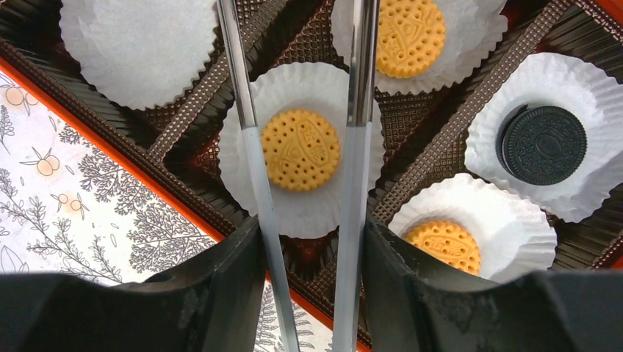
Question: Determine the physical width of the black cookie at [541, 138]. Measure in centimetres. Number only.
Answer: 4.8

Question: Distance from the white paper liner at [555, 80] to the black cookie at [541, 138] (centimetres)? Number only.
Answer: 3.6

